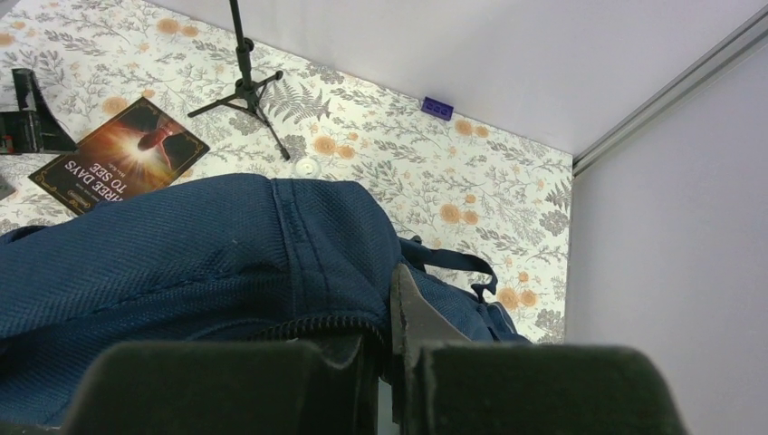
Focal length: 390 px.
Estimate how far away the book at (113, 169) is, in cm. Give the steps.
Physical span ≈ 20.9 cm
Opposite edges: (64, 204), (179, 124)
Span in pixels = √((179 - 64)² + (204 - 124)²) = 140 px
Distance from the camera = focal length · physical span / span in pixels = 390 · 20.9 / 140 = 58.2 cm
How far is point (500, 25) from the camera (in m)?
0.62
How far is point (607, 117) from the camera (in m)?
0.74
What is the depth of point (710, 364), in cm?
45.7
